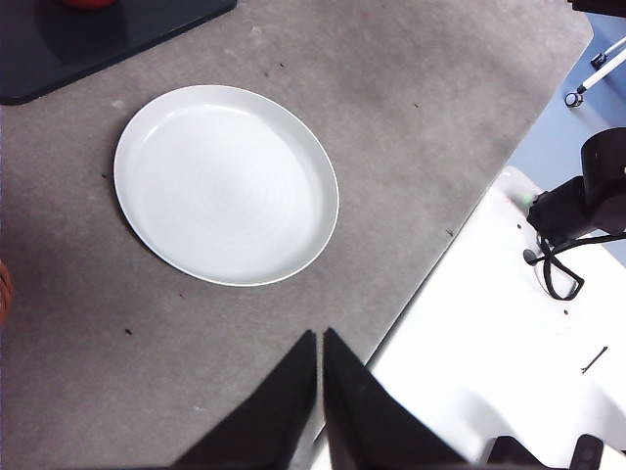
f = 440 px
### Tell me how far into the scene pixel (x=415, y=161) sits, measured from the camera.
49.3 centimetres.

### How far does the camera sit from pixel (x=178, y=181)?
36.4 centimetres.

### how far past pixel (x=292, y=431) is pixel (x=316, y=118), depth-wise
37.6 centimetres.

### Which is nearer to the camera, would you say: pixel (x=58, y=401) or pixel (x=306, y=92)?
Pixel (x=58, y=401).

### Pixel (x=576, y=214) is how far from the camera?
48.0 centimetres.

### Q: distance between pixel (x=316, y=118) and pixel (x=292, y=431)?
40.7 centimetres.

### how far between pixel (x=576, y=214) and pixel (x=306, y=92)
31.7 centimetres.

